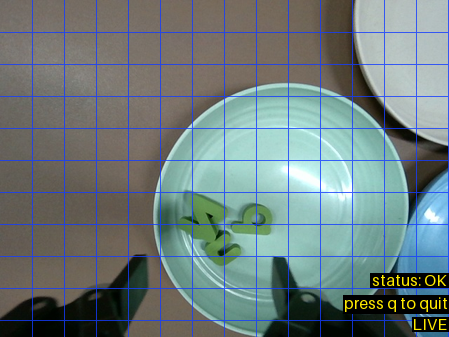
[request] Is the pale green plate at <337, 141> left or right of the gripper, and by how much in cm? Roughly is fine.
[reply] Right by 10 cm
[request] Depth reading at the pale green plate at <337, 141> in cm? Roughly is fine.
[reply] Around 22 cm
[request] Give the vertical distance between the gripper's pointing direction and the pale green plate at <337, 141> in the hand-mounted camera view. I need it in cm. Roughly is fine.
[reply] Up by 8 cm
